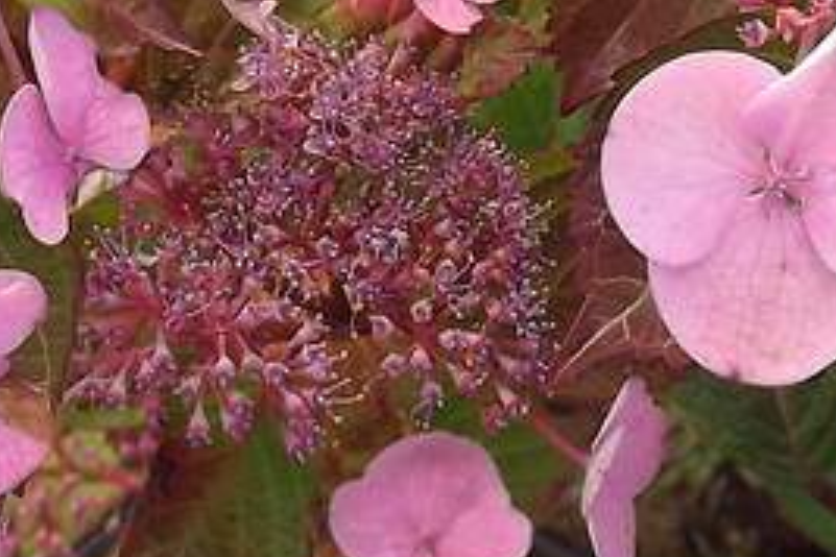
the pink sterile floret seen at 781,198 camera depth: 25.5 cm
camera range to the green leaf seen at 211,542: 31.7 cm
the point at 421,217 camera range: 28.8 cm
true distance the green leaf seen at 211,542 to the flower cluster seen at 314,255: 5.0 cm
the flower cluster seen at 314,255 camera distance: 28.5 cm
